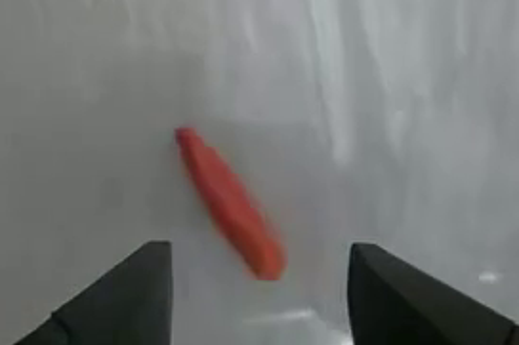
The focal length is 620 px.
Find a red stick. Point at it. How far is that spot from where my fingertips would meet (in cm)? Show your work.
Where the fingertips would meet: pixel (264, 262), depth ~ 10.9 cm
Red stick: pixel (228, 201), depth ~ 19.6 cm
Ahead = object depth - fingertip depth = 19.6 - 10.9 = 8.7 cm
Right of the fingertips ~ -0.3 cm
Down from the fingertips ~ -0.5 cm
Total distance = sqrt(ahead**2 + right**2 + down**2) = sqrt(8.7**2 + (-0.3)**2 + (-0.5)**2) = 8.7 cm
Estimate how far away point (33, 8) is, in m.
0.19
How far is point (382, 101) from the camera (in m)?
0.20
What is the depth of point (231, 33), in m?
0.20
